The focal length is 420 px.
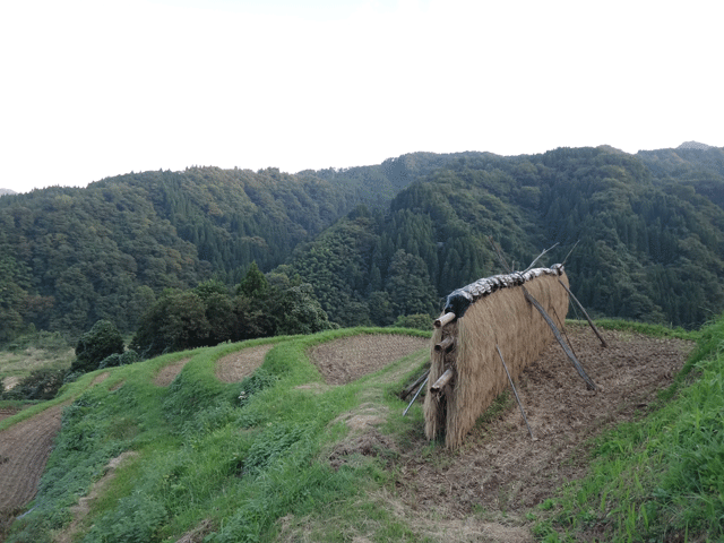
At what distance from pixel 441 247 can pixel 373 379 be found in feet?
184

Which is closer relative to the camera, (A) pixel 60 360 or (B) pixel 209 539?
(B) pixel 209 539

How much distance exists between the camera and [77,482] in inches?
400

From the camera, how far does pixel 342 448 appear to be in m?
5.93

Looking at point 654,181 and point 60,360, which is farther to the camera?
point 654,181

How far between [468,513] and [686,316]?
47141 mm

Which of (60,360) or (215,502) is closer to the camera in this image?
(215,502)

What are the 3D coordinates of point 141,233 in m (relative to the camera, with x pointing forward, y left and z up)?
(77.56, 41.06, 7.07)

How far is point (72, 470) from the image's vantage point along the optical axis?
11539mm

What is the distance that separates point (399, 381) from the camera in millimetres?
9414

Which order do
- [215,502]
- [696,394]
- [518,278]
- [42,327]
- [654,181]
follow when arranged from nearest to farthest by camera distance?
1. [696,394]
2. [215,502]
3. [518,278]
4. [42,327]
5. [654,181]

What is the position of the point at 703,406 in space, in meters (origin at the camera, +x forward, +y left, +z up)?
(3.98, -3.26, -1.29)

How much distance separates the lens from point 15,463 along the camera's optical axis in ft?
45.3

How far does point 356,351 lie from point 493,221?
62011 mm

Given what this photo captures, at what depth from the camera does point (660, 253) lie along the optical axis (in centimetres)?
5347

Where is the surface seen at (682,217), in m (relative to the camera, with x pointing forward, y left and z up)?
(56.00, -43.21, 7.24)

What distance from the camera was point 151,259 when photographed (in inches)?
2795

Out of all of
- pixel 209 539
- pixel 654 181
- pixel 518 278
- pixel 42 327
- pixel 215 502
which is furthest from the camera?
pixel 654 181

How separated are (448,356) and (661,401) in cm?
293

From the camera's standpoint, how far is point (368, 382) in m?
10.7

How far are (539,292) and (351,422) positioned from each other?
225 inches

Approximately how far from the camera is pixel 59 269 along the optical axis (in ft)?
205

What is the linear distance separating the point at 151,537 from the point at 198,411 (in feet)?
21.0
